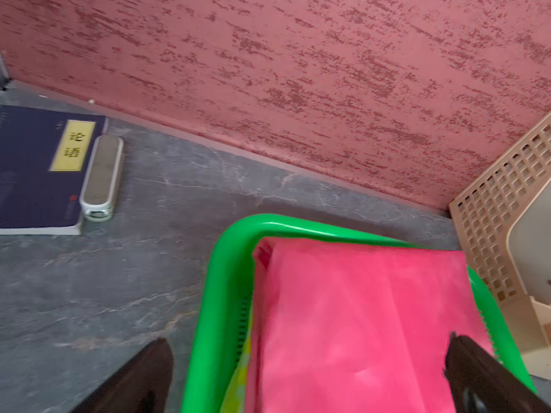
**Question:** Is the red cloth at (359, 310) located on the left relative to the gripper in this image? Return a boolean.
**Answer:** False

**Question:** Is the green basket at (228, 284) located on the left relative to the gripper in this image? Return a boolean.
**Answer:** True

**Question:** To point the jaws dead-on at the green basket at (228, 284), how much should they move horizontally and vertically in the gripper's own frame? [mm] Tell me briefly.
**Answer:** The gripper should go 79mm to the left and 117mm down.

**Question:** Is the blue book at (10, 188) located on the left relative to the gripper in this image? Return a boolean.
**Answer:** True

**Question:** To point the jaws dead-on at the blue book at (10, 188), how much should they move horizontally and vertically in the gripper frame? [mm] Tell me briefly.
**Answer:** You'd move 345mm to the left and 60mm down.

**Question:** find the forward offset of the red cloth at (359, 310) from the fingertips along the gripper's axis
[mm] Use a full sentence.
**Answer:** Looking down the gripper's axis, the fingertips are behind the red cloth at (359, 310) by 138mm.

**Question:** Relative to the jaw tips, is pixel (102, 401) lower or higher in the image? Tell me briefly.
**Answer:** In the image, pixel (102, 401) appears lower than the jaw tips.

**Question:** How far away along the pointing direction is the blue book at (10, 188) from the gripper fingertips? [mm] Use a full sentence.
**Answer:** The gripper's remaining advance to be level with the blue book at (10, 188) is 233mm.

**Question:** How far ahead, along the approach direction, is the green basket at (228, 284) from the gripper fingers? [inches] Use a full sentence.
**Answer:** The approach-axis offset between the TCP and the green basket at (228, 284) is 6in.

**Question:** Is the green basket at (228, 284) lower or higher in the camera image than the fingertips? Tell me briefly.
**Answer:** The green basket at (228, 284) is higher in the camera image.

